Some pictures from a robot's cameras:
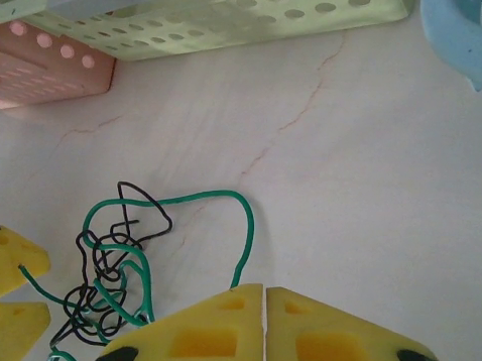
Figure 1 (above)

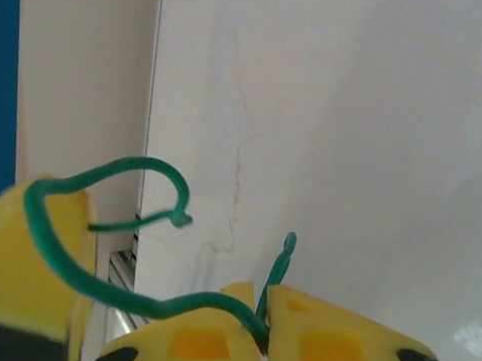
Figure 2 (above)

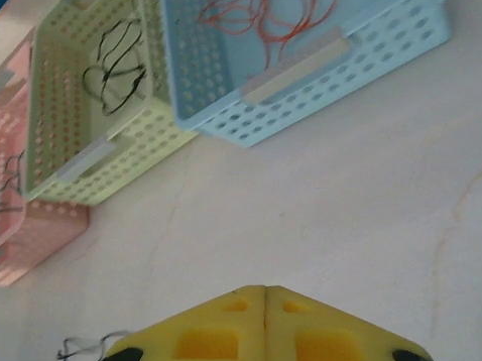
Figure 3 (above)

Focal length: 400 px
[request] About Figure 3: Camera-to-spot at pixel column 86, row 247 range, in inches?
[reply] 19.2
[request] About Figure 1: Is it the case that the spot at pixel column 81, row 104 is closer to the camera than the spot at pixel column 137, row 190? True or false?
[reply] false
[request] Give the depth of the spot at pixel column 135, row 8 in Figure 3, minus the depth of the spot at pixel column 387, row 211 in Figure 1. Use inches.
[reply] 15.5
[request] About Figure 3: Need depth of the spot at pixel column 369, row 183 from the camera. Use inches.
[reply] 11.2
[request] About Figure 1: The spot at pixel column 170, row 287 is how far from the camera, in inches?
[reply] 8.5
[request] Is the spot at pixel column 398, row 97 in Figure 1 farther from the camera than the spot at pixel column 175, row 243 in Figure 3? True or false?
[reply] false
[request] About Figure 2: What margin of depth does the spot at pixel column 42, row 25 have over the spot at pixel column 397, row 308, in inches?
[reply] 10.9
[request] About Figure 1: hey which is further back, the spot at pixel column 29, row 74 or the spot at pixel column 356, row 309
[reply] spot at pixel column 29, row 74
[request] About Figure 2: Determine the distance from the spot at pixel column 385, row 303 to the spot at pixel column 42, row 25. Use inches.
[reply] 18.6
